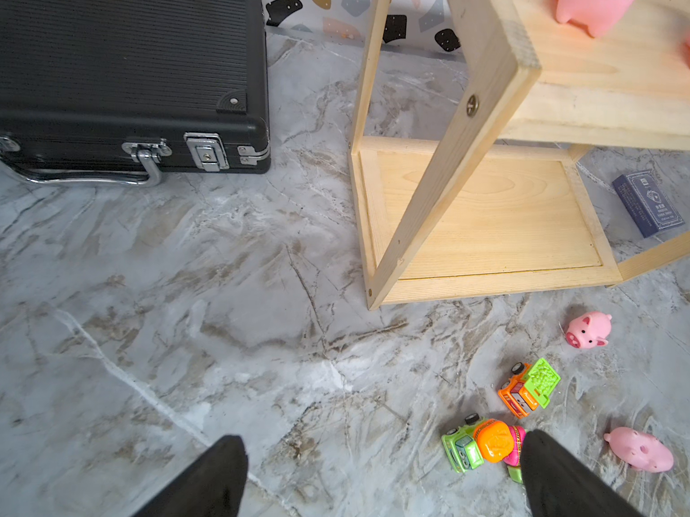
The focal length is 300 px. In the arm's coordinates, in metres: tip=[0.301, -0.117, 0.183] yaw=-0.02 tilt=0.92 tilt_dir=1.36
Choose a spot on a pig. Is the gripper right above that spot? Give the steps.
Pig: pixel (637, 447)
Spot straight below the gripper: (331, 431)
Offset right in the picture ≈ 0.279 m
Offset up in the picture ≈ -0.014 m
Picture right, in the arm's axes = (cos(yaw), sin(yaw)) = (cos(-0.02), sin(-0.02)) = (1.000, -0.020)
Picture up, in the arm's axes = (-sin(yaw), cos(yaw)) = (0.020, 1.000)
Move = offset right × picture right + offset up × picture up = 0.279 × (1.000, -0.020) + (-0.014) × (0.020, 1.000) = (0.279, -0.020) m
Target = tip + move = (0.301, -0.117) + (0.279, -0.020) = (0.580, -0.137) m
Distance to move = √(0.279² + (-0.020)²) = 0.280 m
Lined up (within 0.02 m)? 0.280 ≥ 0.02, so no
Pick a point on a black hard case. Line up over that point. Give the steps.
Black hard case: pixel (84, 73)
Spot straight below the gripper: (331, 431)
Offset right in the picture ≈ -0.220 m
Offset up in the picture ≈ 0.245 m
Picture right, in the arm's axes = (cos(yaw), sin(yaw)) = (cos(-0.02), sin(-0.02)) = (1.000, -0.020)
Picture up, in the arm's axes = (-sin(yaw), cos(yaw)) = (0.020, 1.000)
Move = offset right × picture right + offset up × picture up = -0.220 × (1.000, -0.020) + 0.245 × (0.020, 1.000) = (-0.215, 0.249) m
Target = tip + move = (0.301, -0.117) + (-0.215, 0.249) = (0.086, 0.132) m
Distance to move = √((-0.215)² + 0.249²) = 0.329 m
Lined up to begin with (within 0.02 m)? 0.329 ≥ 0.02, so no
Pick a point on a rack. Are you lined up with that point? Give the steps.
Rack: pixel (479, 217)
Spot straight below the gripper: (331, 431)
Offset right in the picture ≈ 0.146 m
Offset up in the picture ≈ 0.199 m
Picture right, in the arm's axes = (cos(yaw), sin(yaw)) = (cos(-0.02), sin(-0.02)) = (1.000, -0.020)
Picture up, in the arm's axes = (-sin(yaw), cos(yaw)) = (0.020, 1.000)
Move = offset right × picture right + offset up × picture up = 0.146 × (1.000, -0.020) + 0.199 × (0.020, 1.000) = (0.150, 0.196) m
Target = tip + move = (0.301, -0.117) + (0.150, 0.196) = (0.451, 0.079) m
Distance to move = √(0.150² + 0.196²) = 0.247 m
Lined up (within 0.02 m)? 0.247 ≥ 0.02, so no
